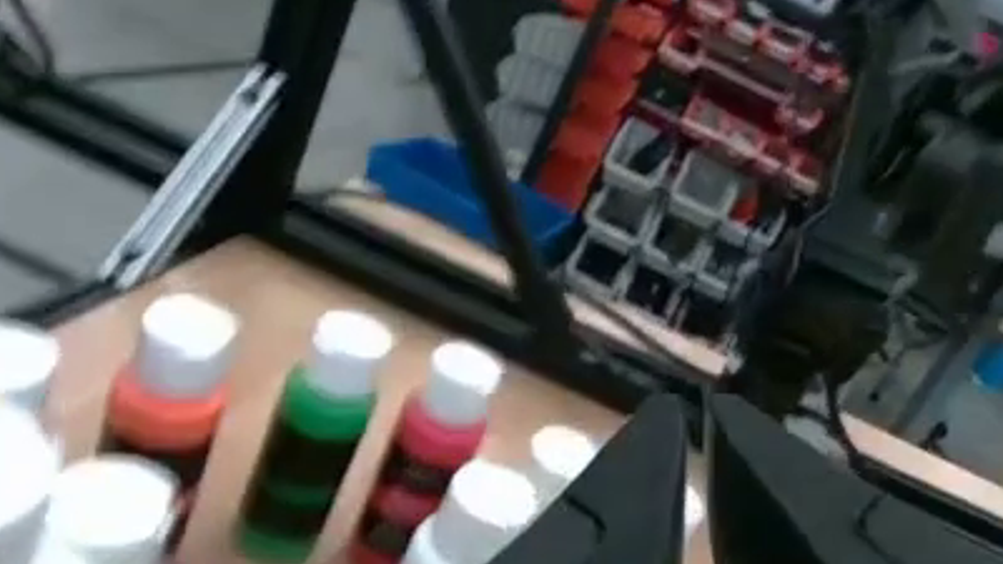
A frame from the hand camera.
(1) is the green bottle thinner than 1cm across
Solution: No
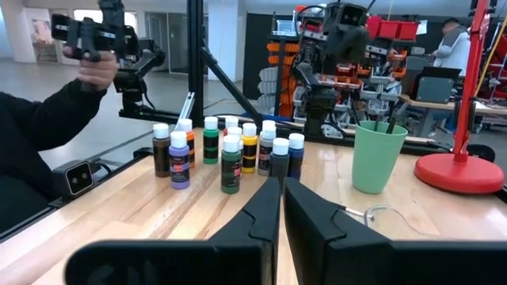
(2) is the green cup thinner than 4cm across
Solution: No
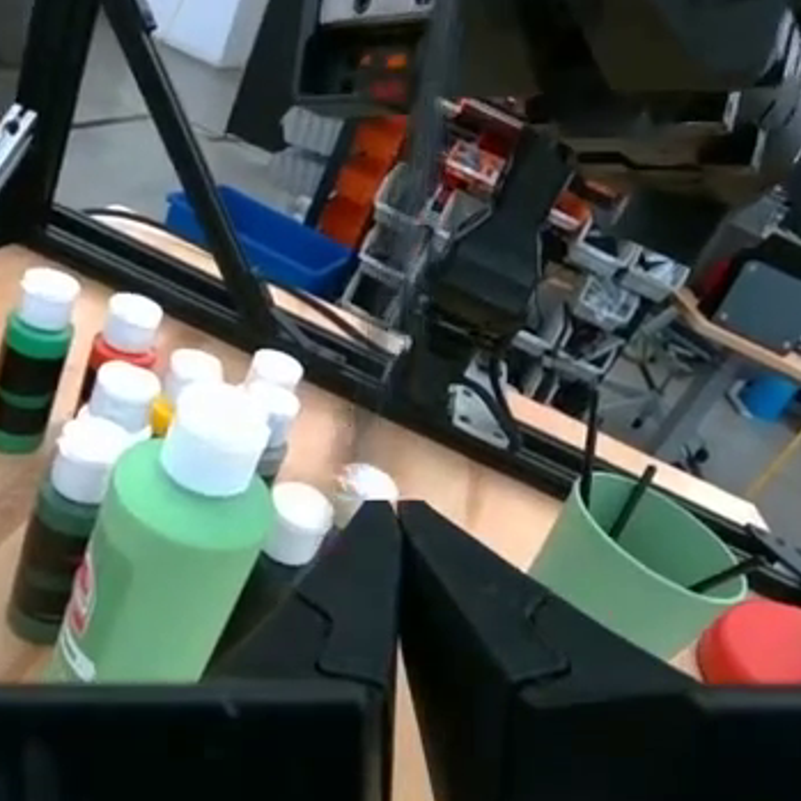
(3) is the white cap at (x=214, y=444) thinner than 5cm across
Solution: Yes
